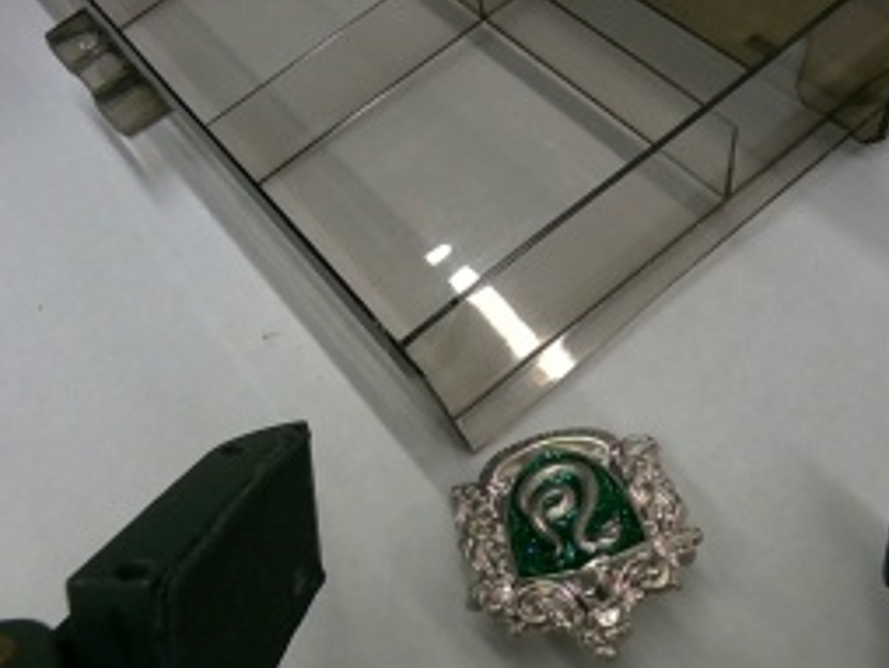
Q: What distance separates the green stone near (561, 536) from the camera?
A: 4.2 inches
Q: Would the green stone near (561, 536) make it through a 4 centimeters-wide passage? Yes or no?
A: yes
